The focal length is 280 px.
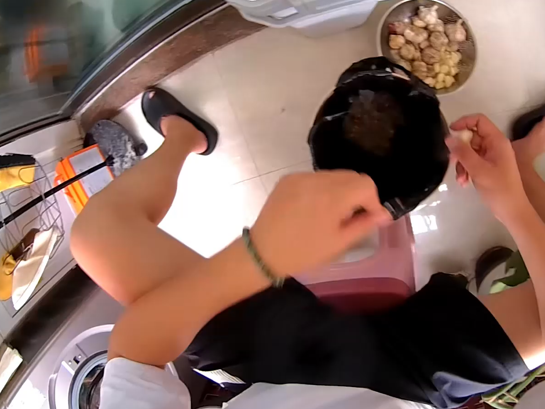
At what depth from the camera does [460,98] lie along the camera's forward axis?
49.3cm

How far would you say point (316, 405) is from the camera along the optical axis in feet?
0.80

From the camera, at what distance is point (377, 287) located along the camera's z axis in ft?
1.62

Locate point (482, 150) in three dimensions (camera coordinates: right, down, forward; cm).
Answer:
(24.6, -6.6, 26.1)

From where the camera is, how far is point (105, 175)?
0.80 m

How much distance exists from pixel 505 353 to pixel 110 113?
3.788ft

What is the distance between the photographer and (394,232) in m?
0.60

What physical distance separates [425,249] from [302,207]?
0.64m

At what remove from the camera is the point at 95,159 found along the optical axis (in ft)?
2.52

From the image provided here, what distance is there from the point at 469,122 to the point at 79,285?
908mm

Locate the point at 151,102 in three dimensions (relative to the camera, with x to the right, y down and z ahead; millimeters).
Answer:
(-355, -292, 721)

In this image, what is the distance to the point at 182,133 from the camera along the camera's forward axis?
2.235 ft

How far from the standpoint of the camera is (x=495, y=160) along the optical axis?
231 mm

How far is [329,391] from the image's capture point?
276mm

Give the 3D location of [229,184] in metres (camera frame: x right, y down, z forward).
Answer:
(-0.118, -0.055, 0.767)
